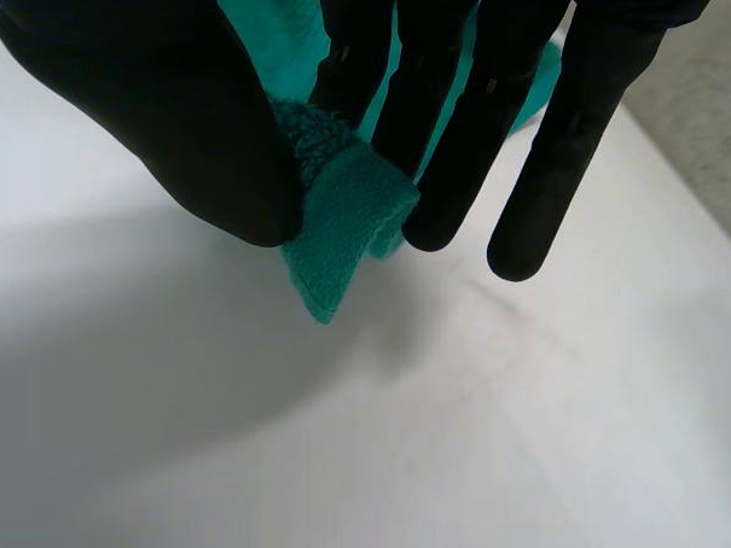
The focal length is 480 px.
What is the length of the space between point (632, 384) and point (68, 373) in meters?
0.26

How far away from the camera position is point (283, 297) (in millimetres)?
167

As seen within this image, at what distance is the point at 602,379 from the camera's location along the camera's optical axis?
24.0 centimetres

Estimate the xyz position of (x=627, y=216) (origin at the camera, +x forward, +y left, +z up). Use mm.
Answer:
(390, -217, 48)

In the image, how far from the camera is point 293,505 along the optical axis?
13.8 centimetres

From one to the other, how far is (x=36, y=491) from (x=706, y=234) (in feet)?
2.00

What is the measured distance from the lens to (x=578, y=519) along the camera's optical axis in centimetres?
18.3

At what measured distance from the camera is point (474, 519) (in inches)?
6.33

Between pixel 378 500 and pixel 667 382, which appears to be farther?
pixel 667 382

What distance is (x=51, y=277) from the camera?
0.446ft

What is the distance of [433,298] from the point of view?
201mm

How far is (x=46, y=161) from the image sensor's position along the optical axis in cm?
15.0

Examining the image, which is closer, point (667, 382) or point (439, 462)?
point (439, 462)

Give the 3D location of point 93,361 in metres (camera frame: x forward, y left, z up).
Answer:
(0.131, 0.075, -0.024)

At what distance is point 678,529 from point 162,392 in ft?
0.74

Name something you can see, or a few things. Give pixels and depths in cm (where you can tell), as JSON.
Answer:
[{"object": "white table", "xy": [468, 438], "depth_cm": 17.4}, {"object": "green towel", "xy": [347, 215]}]

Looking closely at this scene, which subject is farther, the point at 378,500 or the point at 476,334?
the point at 476,334

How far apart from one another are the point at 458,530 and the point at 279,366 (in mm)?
80
